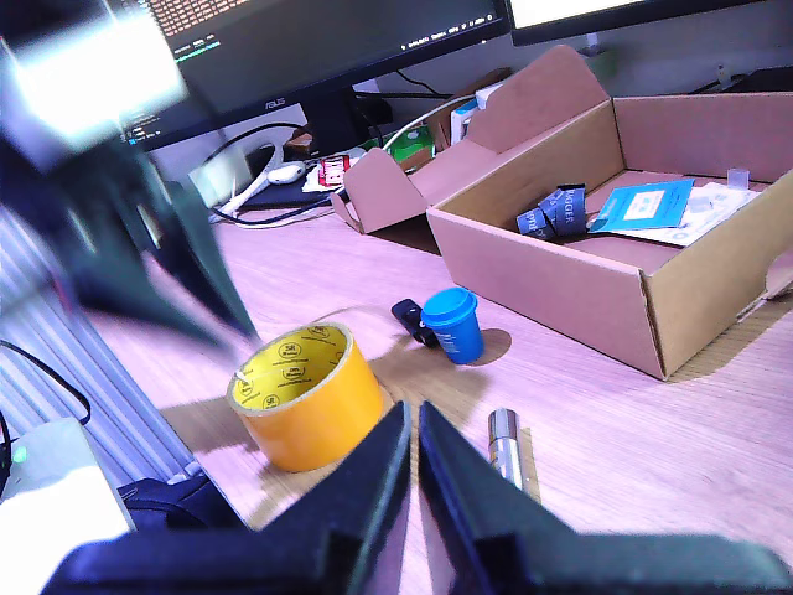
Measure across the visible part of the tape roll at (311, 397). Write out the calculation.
True size ~ 8.0 cm
Opposite edges: (252, 435), (366, 361)
Apparent size = sqrt((366 - 252)**2 + (435 - 361)**2) = 136 px
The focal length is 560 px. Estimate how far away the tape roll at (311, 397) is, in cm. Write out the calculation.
Distance = focal length * true size / apparent size = 560 * 8.0 / 136 = 32.9 cm
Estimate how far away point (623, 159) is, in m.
0.509
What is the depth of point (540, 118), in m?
0.574
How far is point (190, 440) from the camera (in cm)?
41.6
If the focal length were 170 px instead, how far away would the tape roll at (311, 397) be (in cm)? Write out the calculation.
Distance = focal length * true size / apparent size = 170 * 8.0 / 136 = 10.0 cm
